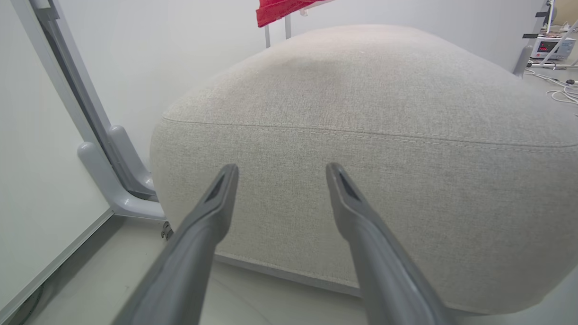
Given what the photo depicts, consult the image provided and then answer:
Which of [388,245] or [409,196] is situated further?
[409,196]

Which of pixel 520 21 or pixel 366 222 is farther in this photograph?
pixel 520 21

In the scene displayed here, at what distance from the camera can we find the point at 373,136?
22.5cm

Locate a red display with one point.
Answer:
(549,47)

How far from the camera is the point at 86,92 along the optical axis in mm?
455

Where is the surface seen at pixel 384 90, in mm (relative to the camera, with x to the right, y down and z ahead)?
(109, -81, 256)

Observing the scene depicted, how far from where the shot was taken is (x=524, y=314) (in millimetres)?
357

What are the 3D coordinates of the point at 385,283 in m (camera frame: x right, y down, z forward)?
(0.024, 0.030, 0.058)

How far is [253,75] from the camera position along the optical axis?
0.34 metres

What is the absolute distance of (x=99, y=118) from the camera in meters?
0.49

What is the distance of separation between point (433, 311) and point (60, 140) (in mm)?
596

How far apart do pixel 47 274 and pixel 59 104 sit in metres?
0.32

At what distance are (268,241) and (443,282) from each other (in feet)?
0.70

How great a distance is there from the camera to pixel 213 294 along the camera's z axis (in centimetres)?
44.0

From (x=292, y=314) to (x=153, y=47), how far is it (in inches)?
28.01

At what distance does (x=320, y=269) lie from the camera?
12.43 inches

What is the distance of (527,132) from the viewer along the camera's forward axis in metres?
0.20

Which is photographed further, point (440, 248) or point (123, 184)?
point (123, 184)
